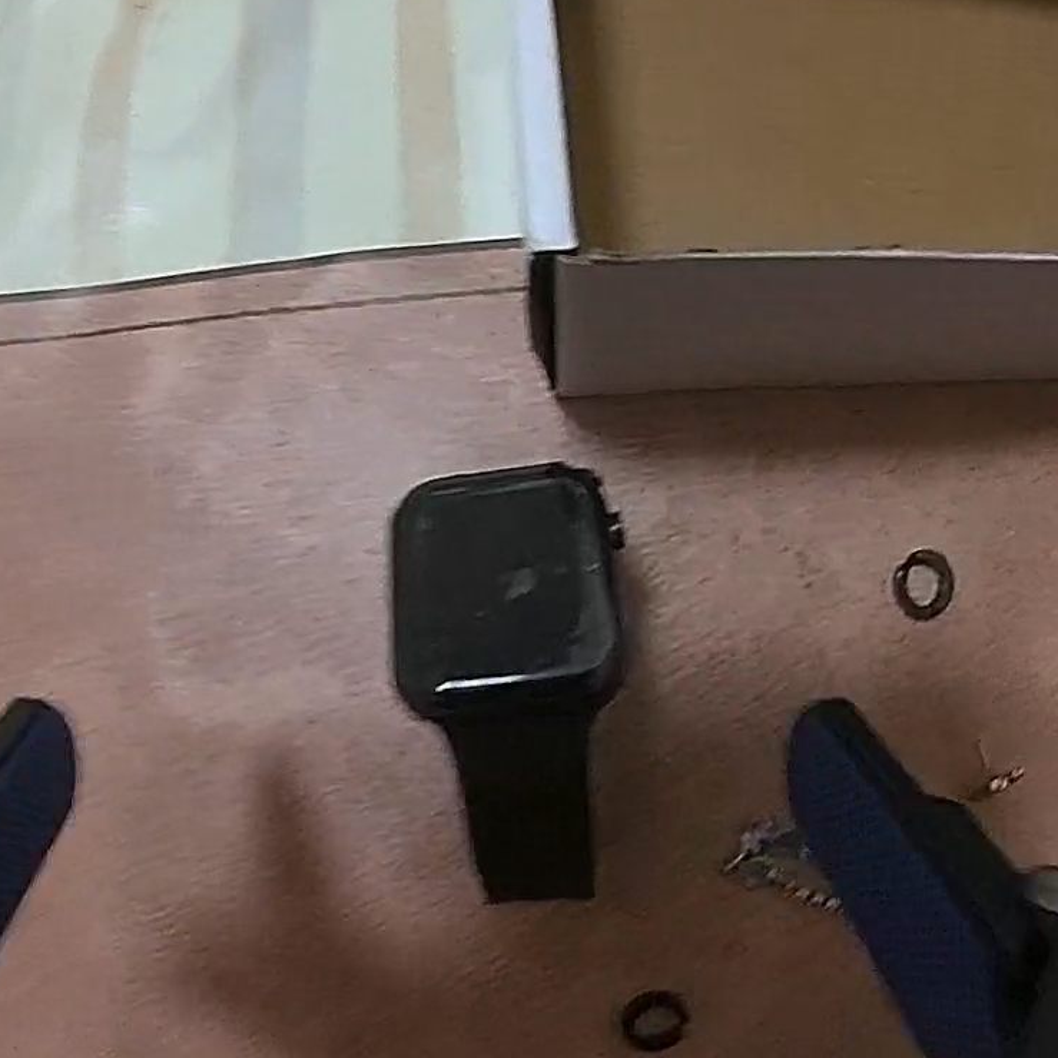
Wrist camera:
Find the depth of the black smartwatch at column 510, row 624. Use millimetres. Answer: 122 mm
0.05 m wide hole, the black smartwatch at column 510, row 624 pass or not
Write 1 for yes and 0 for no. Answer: 1
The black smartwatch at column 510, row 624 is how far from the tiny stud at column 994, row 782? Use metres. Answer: 0.117 m
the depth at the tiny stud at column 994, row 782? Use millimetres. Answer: 144 mm
